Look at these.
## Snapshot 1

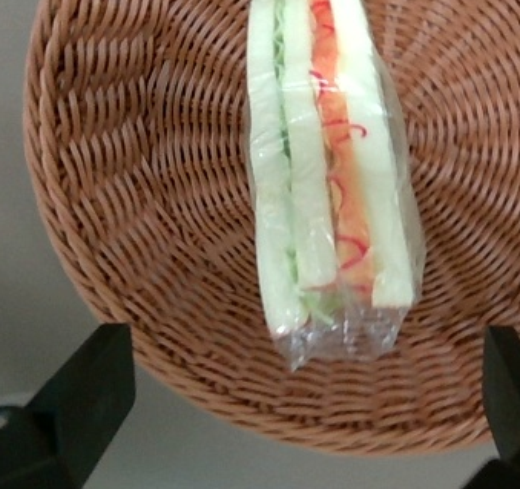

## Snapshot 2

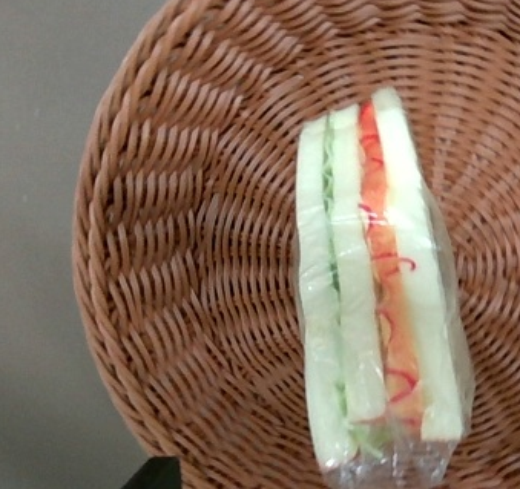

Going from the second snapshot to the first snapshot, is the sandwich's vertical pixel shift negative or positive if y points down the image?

negative

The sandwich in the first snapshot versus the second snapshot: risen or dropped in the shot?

risen

